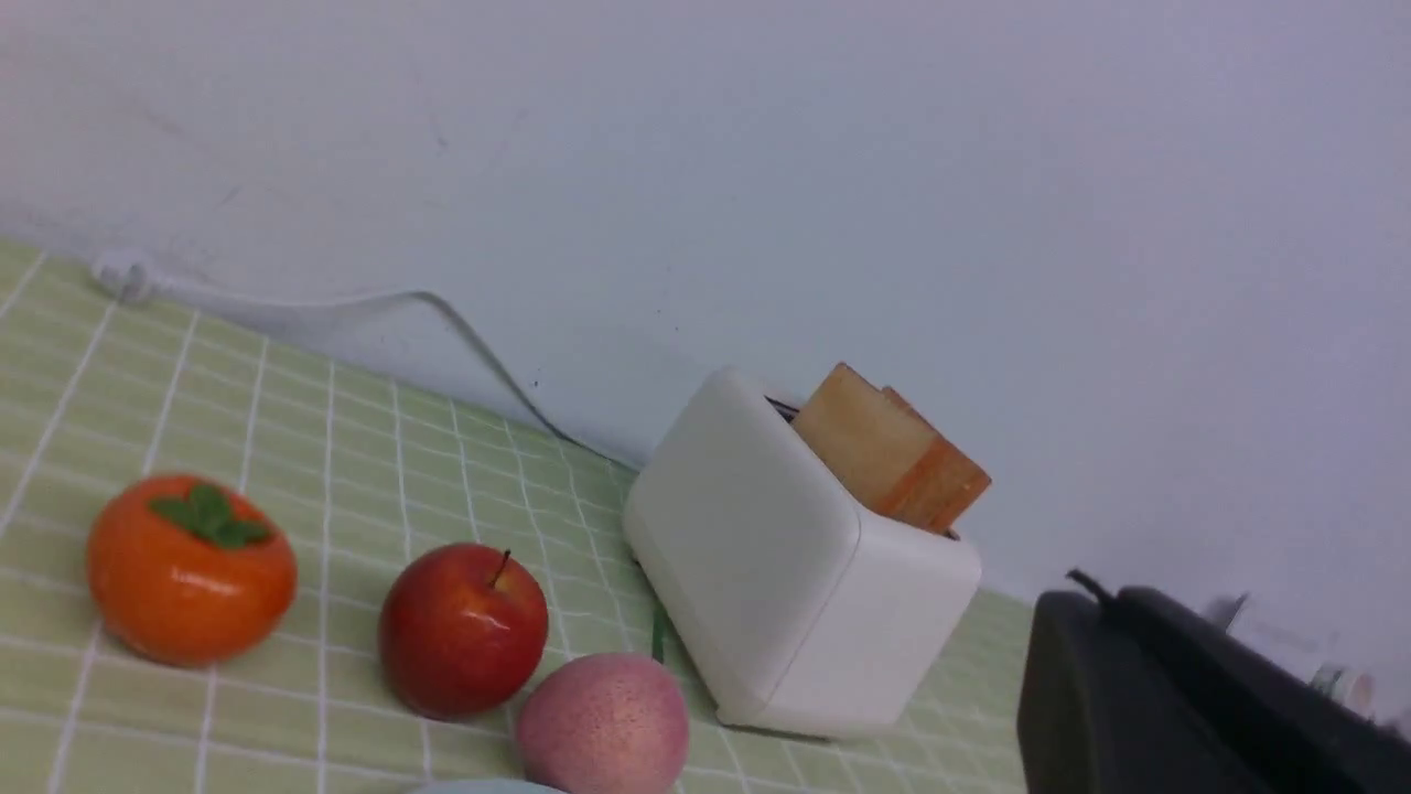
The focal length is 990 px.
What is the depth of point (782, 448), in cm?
61.7
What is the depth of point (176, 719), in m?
0.403
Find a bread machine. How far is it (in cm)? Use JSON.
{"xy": [773, 573], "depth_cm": 58.5}
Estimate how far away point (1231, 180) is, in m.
0.976
